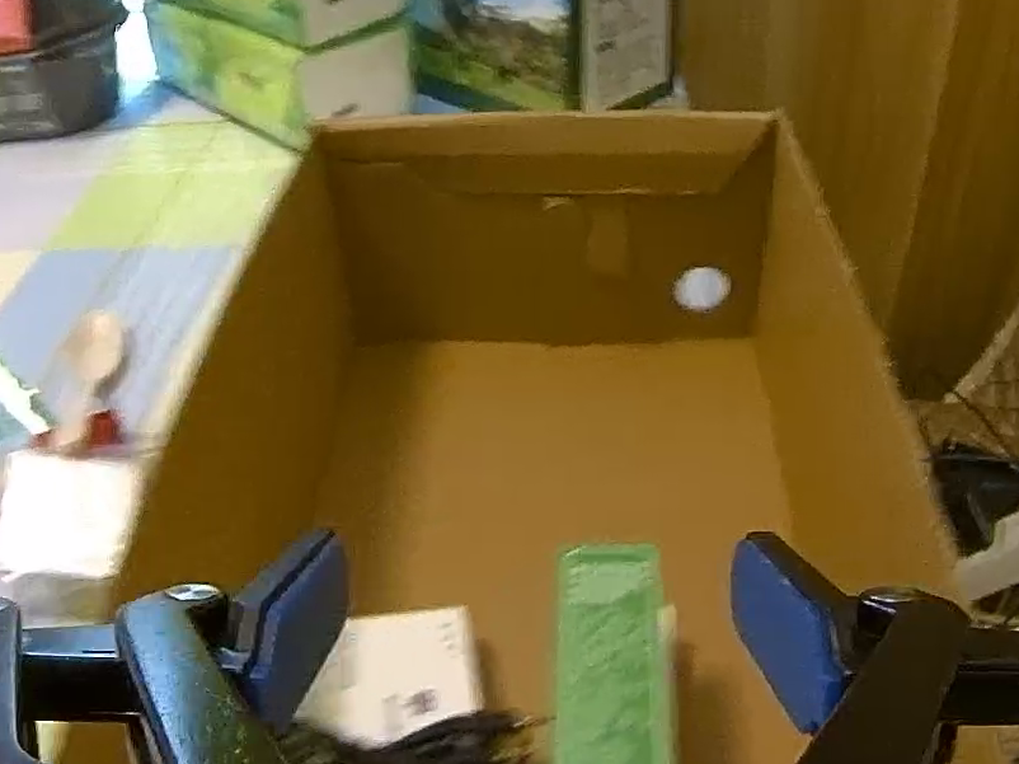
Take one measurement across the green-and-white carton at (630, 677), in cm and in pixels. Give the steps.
True size ≈ 3.4 cm
Edge pixels: (553, 679), (675, 676)
Apparent size = √((675 − 553)² + (679 − 676)²) = 122 px
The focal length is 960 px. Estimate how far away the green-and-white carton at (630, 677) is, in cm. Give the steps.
Depth = focal length × true size ÷ apparent size = 960 × 3.4 ÷ 122 = 26.8 cm
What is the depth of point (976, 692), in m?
0.08
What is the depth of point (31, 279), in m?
0.56
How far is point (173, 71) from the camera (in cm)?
74.5
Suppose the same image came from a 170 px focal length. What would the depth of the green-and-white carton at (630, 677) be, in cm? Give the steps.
Depth = focal length × true size ÷ apparent size = 170 × 3.4 ÷ 122 = 4.7 cm
